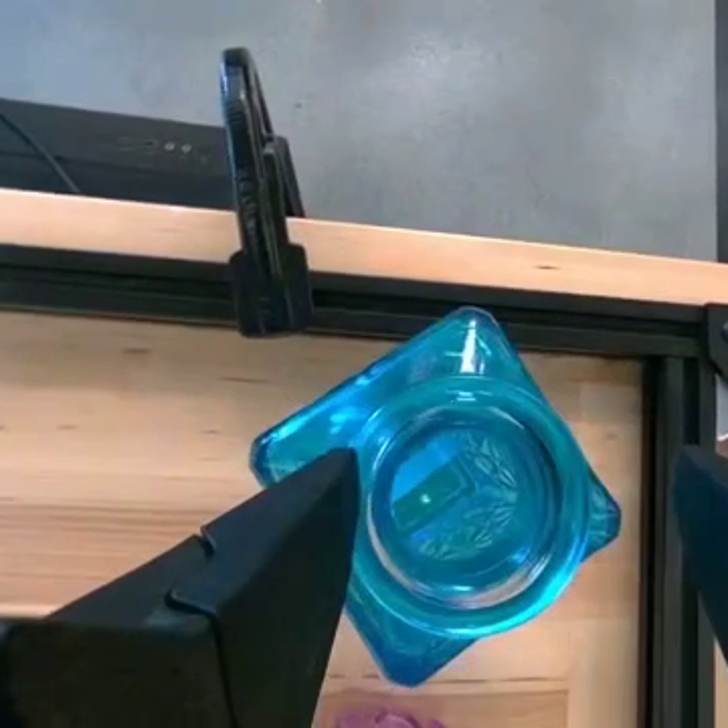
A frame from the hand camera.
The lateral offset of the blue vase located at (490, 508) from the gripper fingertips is 0.004 m left.
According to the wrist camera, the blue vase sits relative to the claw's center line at 0.015 m down.
